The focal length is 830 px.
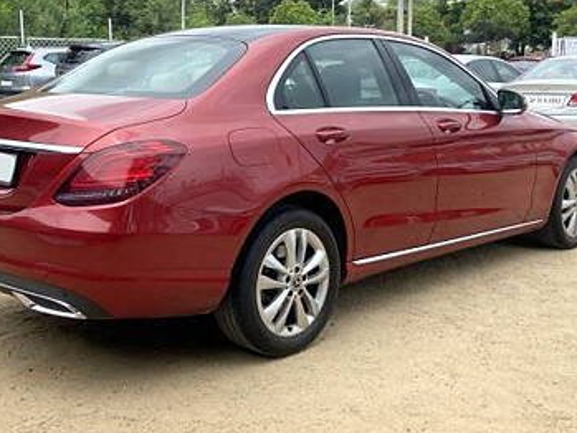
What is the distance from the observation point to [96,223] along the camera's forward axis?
318 centimetres

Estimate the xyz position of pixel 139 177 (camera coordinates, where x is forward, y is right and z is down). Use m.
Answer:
(3.23, -0.58, -0.15)

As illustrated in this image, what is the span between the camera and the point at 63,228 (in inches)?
126

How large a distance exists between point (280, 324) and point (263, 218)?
19.7 inches

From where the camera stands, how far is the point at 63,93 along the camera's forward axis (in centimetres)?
396

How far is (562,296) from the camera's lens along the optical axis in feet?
16.1

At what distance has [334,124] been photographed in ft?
13.1

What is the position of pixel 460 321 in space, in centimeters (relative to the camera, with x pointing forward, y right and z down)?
(443, 90, 55)

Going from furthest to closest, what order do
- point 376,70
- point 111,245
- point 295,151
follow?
point 376,70
point 295,151
point 111,245

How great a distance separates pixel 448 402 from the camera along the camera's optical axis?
3.45 metres

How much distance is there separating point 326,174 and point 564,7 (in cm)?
6085

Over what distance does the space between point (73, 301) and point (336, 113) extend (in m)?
1.59

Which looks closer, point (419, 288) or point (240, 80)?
point (240, 80)

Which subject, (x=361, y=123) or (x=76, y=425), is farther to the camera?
(x=361, y=123)

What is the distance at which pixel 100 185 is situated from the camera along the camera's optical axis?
321 centimetres

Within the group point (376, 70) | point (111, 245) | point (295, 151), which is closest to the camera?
point (111, 245)

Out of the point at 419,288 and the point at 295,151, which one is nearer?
the point at 295,151

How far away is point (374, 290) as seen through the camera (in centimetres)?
499

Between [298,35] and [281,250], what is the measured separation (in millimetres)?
1147

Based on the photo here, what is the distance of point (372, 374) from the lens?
12.2ft

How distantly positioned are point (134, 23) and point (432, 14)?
3339cm

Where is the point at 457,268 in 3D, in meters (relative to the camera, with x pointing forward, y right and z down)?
(5.47, 1.10, 0.34)

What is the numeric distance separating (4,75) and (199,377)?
14164 millimetres
